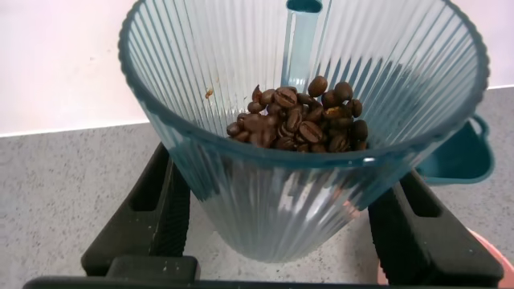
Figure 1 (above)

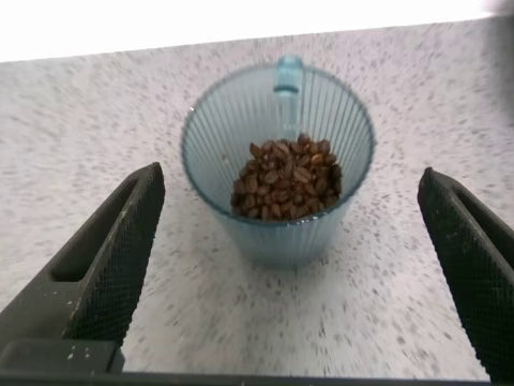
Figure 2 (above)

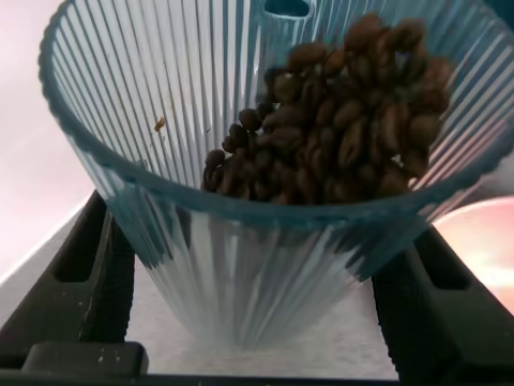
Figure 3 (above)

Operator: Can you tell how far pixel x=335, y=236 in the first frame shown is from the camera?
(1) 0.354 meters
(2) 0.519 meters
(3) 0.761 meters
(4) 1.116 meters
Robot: 1
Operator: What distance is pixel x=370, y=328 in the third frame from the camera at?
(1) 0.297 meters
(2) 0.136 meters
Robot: 1
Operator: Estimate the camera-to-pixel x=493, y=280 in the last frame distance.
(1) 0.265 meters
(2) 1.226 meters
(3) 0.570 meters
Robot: 1
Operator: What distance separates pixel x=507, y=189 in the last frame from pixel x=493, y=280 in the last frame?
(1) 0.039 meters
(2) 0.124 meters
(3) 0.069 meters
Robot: 3
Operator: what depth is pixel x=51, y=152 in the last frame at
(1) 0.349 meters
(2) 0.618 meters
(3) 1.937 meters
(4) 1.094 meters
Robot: 1
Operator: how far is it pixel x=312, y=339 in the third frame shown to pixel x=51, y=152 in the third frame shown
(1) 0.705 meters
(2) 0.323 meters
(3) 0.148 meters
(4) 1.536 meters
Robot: 2
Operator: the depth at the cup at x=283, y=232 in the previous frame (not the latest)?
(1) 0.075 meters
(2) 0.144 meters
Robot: 2
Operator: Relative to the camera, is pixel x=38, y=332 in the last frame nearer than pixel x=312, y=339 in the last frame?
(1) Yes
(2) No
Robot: 1
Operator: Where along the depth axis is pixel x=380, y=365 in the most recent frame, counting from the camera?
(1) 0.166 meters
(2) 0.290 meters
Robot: 2
